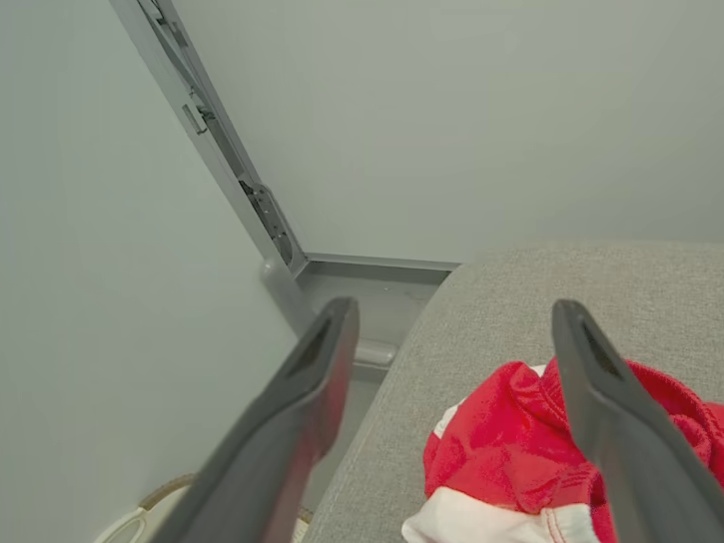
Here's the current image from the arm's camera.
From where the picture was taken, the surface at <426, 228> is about 33 inches away.
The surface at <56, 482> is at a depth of 20 inches.
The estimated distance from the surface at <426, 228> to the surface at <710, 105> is 18 inches.
